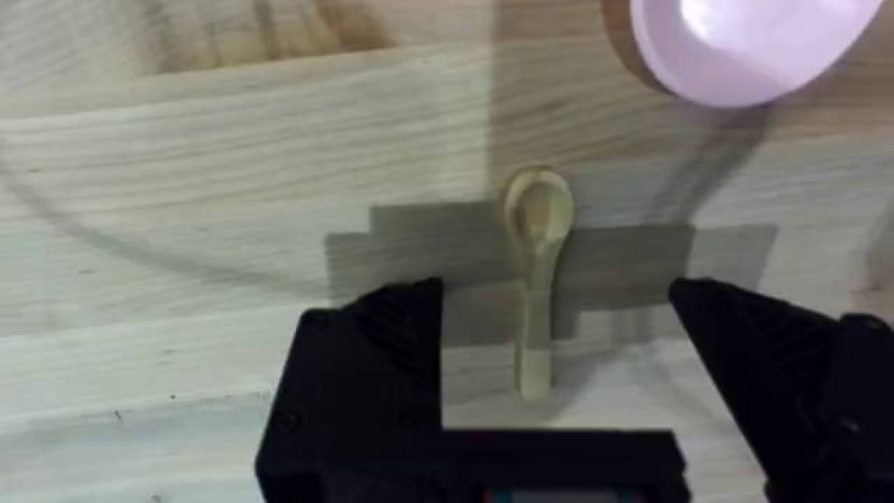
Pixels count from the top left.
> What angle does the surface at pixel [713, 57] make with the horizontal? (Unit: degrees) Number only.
14
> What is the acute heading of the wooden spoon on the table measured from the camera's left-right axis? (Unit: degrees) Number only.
89
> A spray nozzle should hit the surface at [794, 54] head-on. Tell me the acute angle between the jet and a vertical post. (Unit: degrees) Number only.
27
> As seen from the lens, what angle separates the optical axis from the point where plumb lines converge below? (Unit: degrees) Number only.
29
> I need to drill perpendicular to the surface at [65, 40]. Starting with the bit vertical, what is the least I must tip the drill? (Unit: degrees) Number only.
0
